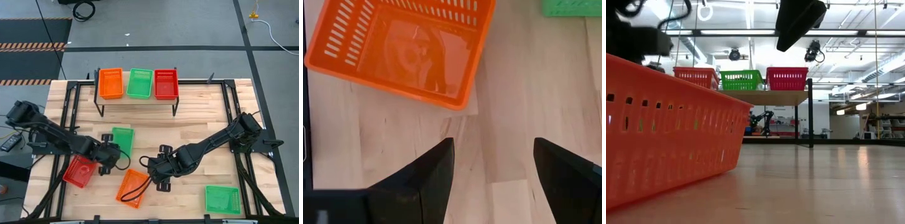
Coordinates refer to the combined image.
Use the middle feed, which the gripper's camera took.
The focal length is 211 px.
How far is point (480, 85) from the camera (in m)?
0.238
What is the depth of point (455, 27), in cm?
24.0
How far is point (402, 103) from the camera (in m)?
0.236
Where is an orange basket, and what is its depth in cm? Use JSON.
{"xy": [402, 50], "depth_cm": 23.9}
